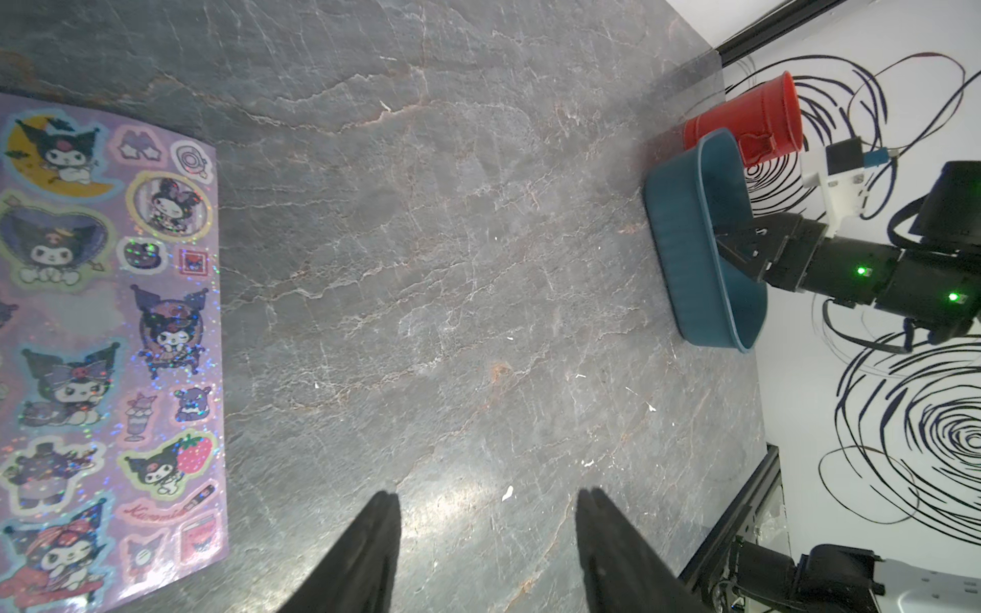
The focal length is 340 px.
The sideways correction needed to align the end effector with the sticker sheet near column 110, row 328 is 5.7 inches to the left.
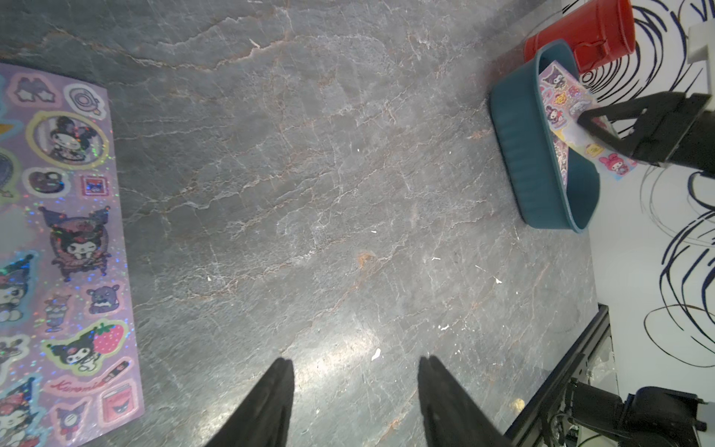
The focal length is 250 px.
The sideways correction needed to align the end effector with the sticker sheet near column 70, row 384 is 5.6 inches to the left.
